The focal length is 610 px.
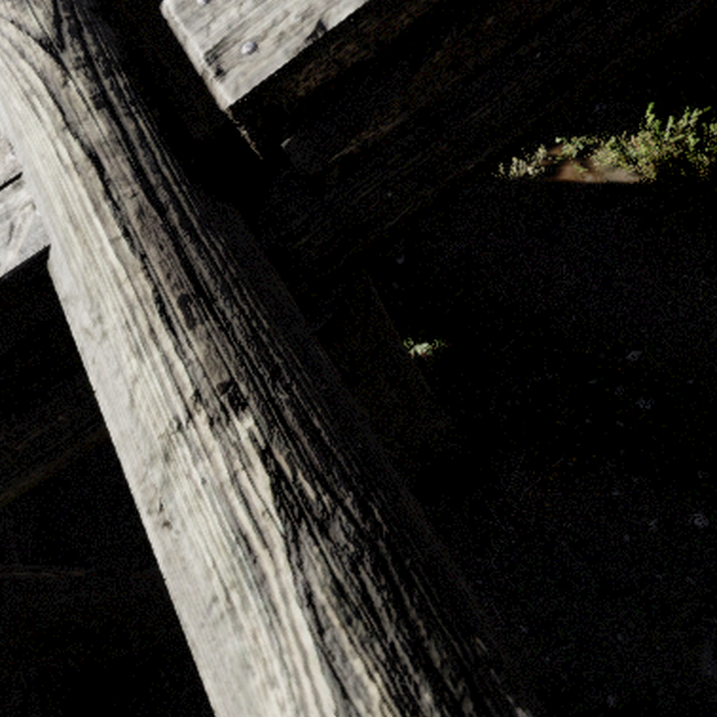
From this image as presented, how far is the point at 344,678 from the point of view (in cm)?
79

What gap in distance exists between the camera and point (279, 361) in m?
1.00

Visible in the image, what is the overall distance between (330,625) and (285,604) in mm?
65

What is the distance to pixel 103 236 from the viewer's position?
108cm

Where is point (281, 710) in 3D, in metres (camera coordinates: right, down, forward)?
(-0.10, 0.42, 0.80)

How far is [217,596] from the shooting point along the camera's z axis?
86 centimetres

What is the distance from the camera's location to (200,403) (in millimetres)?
940

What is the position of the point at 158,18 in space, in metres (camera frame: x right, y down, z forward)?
(-1.22, -2.07, 3.39)

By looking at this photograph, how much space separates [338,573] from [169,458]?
30cm

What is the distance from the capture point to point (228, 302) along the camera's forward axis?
1036 mm

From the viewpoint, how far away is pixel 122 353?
1007 mm

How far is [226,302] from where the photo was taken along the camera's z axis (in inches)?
40.8

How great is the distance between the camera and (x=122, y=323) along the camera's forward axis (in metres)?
1.01

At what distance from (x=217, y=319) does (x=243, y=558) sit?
37 centimetres

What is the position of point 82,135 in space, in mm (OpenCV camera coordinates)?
(-572, -463, 1181)
